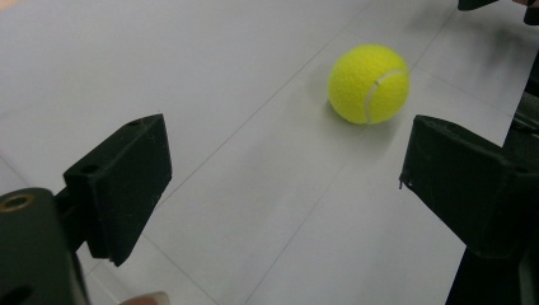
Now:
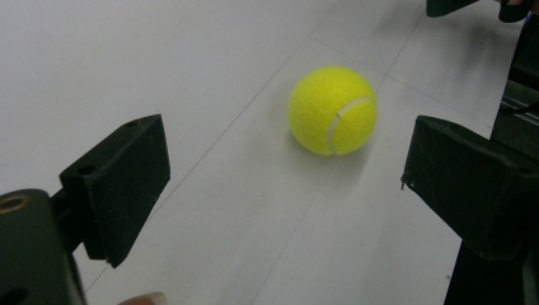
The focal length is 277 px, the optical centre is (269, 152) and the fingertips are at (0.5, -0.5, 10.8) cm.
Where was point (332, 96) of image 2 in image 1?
[372, 66]
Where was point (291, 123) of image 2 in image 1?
[331, 92]
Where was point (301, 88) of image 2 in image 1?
[344, 60]
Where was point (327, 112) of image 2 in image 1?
[367, 79]
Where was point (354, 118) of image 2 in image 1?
[390, 87]
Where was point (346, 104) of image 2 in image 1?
[384, 73]
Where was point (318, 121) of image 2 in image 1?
[358, 87]
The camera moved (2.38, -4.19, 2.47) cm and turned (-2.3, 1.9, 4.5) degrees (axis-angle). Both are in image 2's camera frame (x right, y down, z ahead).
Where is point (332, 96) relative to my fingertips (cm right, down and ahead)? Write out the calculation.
Same point in image 1: (372, 66)
Lens distortion: small
Corrected for the turn = (372, 66) rotated by (2.3, -1.9, -4.5) degrees = (356, 47)
Disparity in y = 47 - 96 = -49 px
Pixels from centre = 47 - 152 = -105 px
Depth = (focal length × move down - pixels from centre × move ahead) / disparity = (277 × (-4.19) - (-105) × 2.47) / (-49) = (-1160.63 - (-259.35)) / (-49) = -901.28 / (-49) = 18.4 cm
Right of the camera = (x - centre x) × depth / focal length = (332 - 269) × 18.4 / 277 = 4.2 cm
Down from the camera = (y - centre y) × depth / focal length = (96 - 152) × 18.4 / 277 = -3.7 cm
Offset = (right, down, depth) - fingertips = (4.2, -3.7, 18.4) - (0.5, -0.5, 10.8) = (3.7, -3.2, 7.6) cm
Between the fingers? no
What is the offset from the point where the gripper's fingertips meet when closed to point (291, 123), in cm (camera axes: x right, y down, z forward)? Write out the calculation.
Same point in image 1: (331, 92)
Lens distortion: small
Corrected for the turn = (331, 92) rotated by (2.3, -1.9, -4.5) degrees = (317, 76)
Disparity in y = 76 - 123 = -47 px
Pixels from centre = 76 - 152 = -76 px
Depth = (focal length × move down - pixels from centre × move ahead) / disparity = (277 × (-4.19) - (-76) × 2.47) / (-47) = (-1160.63 - (-187.72)) / (-47) = -972.91 / (-47) = 20.7 cm
Right of the camera = (x - centre x) × depth / focal length = (291 - 269) × 20.7 / 277 = 1.6 cm
Down from the camera = (y - centre y) × depth / focal length = (123 - 152) × 20.7 / 277 = -2.2 cm
Offset = (right, down, depth) - fingertips = (1.6, -2.2, 20.7) - (0.5, -0.5, 10.8) = (1.1, -1.7, 9.9) cm
Between the fingers? no
